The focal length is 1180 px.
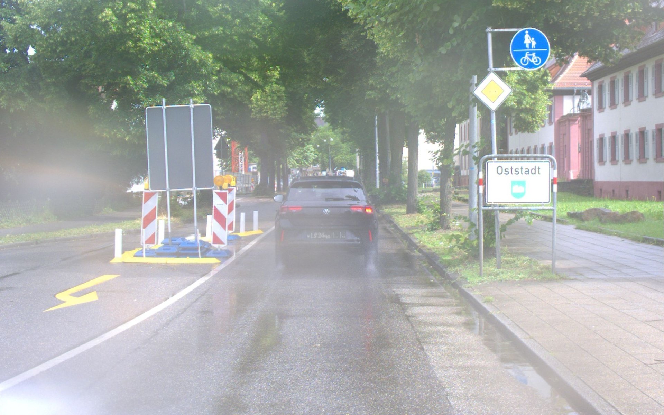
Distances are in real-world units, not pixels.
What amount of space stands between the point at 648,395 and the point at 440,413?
4.86ft

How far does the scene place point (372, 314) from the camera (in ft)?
63.1

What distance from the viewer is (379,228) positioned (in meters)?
19.3

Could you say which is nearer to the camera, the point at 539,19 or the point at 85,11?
the point at 539,19

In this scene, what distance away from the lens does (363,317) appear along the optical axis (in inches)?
755

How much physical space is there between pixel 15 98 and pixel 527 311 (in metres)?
38.6

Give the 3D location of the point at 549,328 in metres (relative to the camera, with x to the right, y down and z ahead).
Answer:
(2.15, 1.22, 11.65)

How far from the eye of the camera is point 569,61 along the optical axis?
19.7m

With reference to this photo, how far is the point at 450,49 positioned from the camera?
19079 millimetres

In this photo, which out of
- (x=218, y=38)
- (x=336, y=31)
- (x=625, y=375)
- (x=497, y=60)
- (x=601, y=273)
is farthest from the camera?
(x=336, y=31)

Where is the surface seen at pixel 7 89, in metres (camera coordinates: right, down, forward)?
(-13.11, -4.60, 48.12)

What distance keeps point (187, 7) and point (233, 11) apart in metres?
1.78

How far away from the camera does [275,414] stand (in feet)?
26.0

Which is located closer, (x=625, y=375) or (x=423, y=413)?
(x=423, y=413)

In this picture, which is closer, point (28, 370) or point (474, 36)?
point (28, 370)

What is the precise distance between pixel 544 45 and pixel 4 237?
11595mm

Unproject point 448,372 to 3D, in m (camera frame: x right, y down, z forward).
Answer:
(0.96, 1.36, 9.55)

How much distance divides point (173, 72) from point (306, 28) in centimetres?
1206

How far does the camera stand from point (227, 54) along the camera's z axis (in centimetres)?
4033

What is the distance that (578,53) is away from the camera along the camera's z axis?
19344mm

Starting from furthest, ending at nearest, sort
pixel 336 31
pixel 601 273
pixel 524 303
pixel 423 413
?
pixel 336 31 → pixel 601 273 → pixel 524 303 → pixel 423 413

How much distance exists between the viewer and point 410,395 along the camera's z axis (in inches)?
336

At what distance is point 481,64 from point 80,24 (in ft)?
73.5
